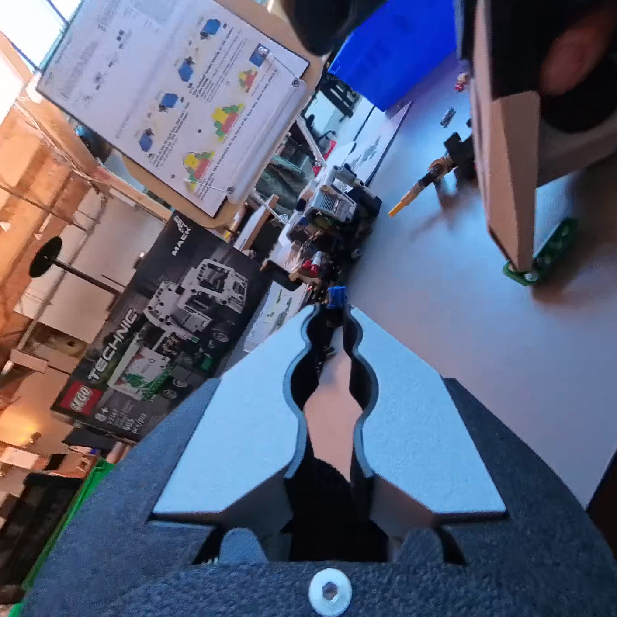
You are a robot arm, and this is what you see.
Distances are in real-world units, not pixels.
The straight-line distance between the spot at 200,549 and the spot at 395,279 is 0.232 m.
From the lens, the spot at 405,360 is about 0.101 m away.
In this photo, of the spot at 167,403 and the spot at 455,199, the more distant one is the spot at 167,403.
From the spot at 167,403 to the spot at 499,395 it is 0.548 m.
Along the camera's viewing axis, the spot at 200,549 is 0.056 m out.
The distance from the spot at 405,360 to the spot at 455,199 is 0.193 m.
